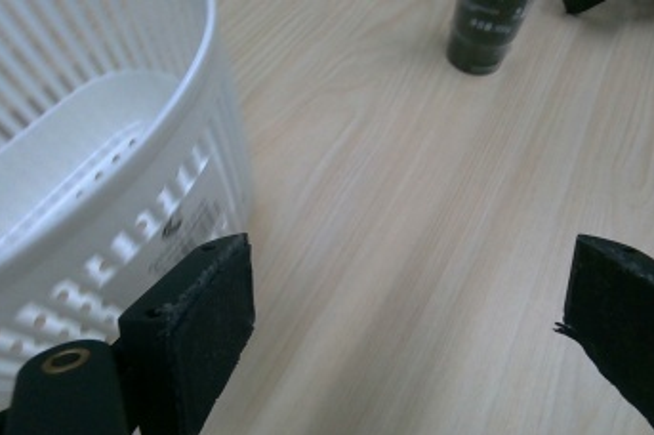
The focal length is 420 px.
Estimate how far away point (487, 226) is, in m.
0.212
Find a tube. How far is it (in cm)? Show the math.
Location: (485, 33)
Endpoints: (453, 28), (511, 39)
Span in the image = sqrt((511 - 453)^2 + (39 - 28)^2) = 59 px
Physical span: about 3.4 cm
Depth = focal length * physical span / span in the image = 420 * 3.4 / 59 = 24.2 cm
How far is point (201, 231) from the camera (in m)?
0.138
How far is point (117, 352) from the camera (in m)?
0.063
